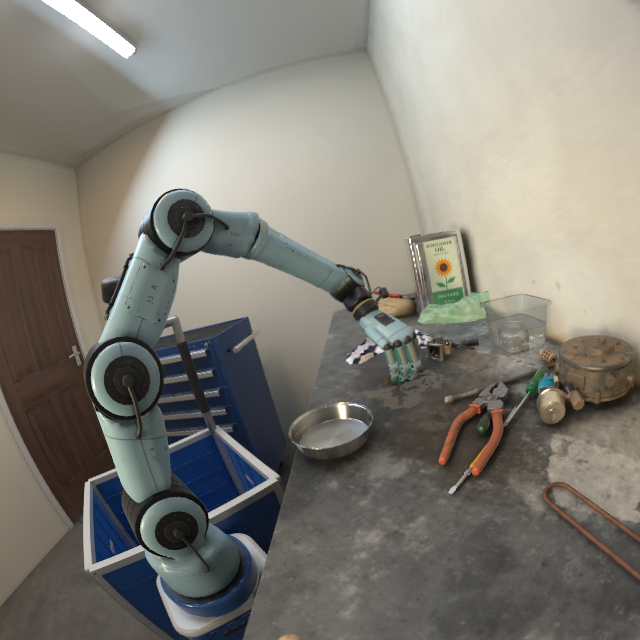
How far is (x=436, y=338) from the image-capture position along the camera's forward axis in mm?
760

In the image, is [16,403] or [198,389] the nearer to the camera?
[198,389]

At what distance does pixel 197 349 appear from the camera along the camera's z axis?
125.8 cm

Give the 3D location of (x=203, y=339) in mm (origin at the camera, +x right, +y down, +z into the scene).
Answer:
(-501, 84, 1248)

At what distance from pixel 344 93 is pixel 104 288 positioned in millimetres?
1808

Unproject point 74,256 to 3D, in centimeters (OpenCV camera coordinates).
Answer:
(-196.9, -50.9, 185.8)

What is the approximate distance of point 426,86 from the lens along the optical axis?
3.116ft

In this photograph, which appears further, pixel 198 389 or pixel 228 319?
pixel 228 319

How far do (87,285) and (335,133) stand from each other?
2.211 m

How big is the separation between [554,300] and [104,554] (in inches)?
53.04

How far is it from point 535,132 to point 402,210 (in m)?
1.278

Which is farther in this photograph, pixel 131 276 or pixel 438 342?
pixel 438 342

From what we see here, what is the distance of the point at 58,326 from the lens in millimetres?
1639

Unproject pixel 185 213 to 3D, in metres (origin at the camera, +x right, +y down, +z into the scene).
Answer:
(-0.196, -0.155, 0.398)

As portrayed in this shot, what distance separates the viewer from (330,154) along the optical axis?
1700 millimetres

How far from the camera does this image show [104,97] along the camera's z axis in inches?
47.99

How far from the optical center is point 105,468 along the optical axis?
1734 millimetres

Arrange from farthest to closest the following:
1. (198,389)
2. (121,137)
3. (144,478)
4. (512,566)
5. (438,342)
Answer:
(121,137) → (198,389) → (438,342) → (144,478) → (512,566)

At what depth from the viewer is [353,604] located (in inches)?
8.04

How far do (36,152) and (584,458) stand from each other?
3039 mm

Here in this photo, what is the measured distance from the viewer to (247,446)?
133.9 cm

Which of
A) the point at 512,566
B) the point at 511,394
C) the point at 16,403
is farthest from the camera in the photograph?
the point at 16,403

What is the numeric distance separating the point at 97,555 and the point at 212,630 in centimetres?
38.4
